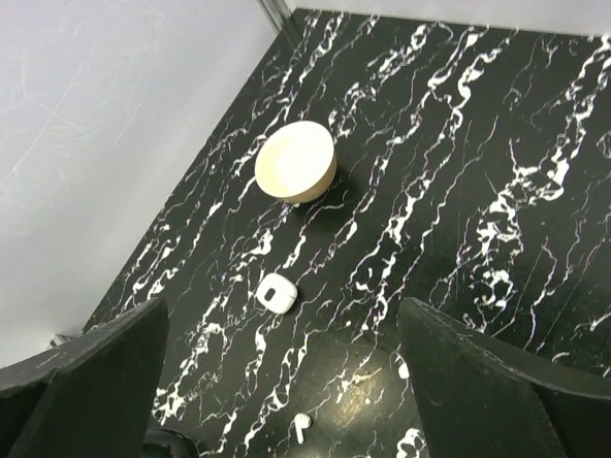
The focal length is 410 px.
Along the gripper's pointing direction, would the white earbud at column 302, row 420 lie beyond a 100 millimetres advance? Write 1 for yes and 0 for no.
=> 0
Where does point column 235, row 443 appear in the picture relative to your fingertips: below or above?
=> below
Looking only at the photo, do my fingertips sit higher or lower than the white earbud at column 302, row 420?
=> higher
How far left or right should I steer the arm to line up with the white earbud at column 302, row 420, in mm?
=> 23 millimetres right
